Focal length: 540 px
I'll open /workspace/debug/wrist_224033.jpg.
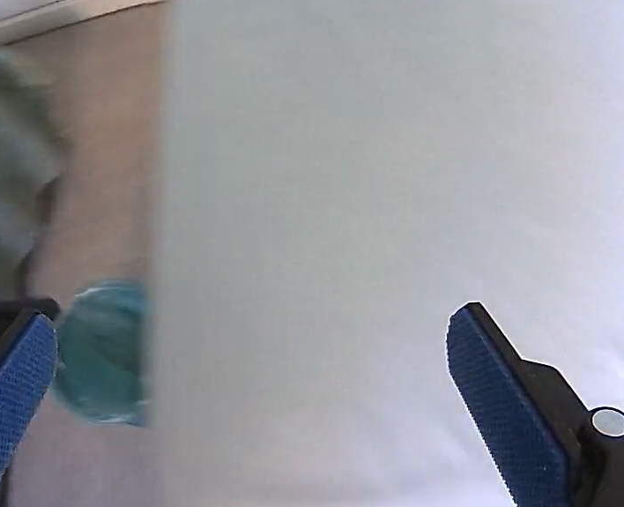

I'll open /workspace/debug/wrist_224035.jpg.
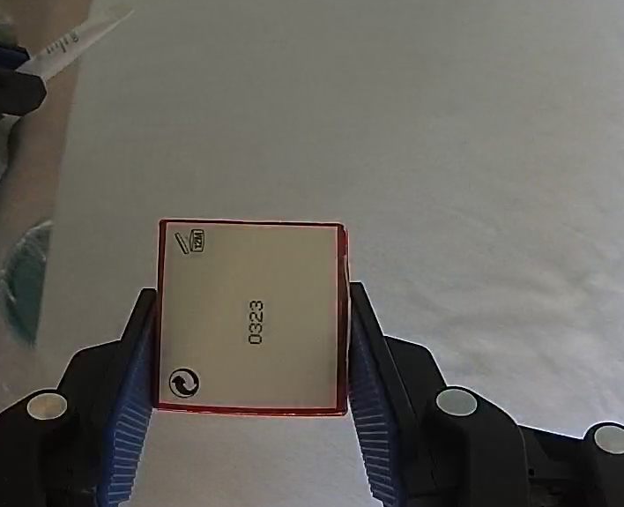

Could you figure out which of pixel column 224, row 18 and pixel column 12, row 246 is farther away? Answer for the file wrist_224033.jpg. Pixel column 12, row 246 is the more distant one.
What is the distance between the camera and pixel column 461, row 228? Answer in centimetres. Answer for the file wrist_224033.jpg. Somewhere near 30.1 centimeters.
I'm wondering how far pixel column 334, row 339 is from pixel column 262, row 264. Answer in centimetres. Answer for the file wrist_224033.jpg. I get 6.0 centimeters.
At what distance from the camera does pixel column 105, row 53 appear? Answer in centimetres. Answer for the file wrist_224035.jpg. Pixel column 105, row 53 sits about 29.6 centimeters away.
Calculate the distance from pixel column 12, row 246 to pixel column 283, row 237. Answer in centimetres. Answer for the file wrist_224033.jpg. Around 100.5 centimeters.
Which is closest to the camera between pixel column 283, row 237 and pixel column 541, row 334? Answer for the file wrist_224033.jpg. Pixel column 541, row 334 is nearer the lens.
